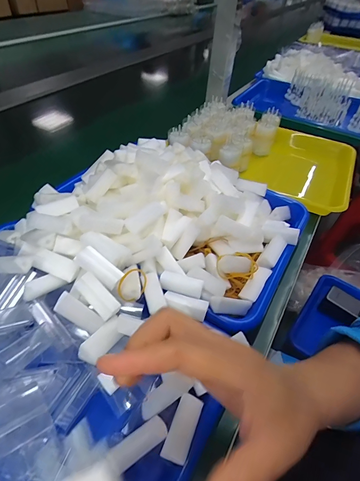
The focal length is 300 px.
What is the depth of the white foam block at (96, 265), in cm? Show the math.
Edges: (79, 252), (117, 282)
Physical span ≈ 4.7 cm
Span in the image = sqrt((117 - 79)^2 + (282 - 252)^2) = 48 px
Depth = focal length * physical span / span in the image = 300 * 4.7 / 48 = 29.4 cm
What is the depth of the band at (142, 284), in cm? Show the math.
Edges: (132, 268), (132, 302)
Physical span ≈ 3.4 cm
Span in the image = 302 - 268 = 34 px
Depth = focal length * physical span / span in the image = 300 * 3.4 / 34 = 30.0 cm
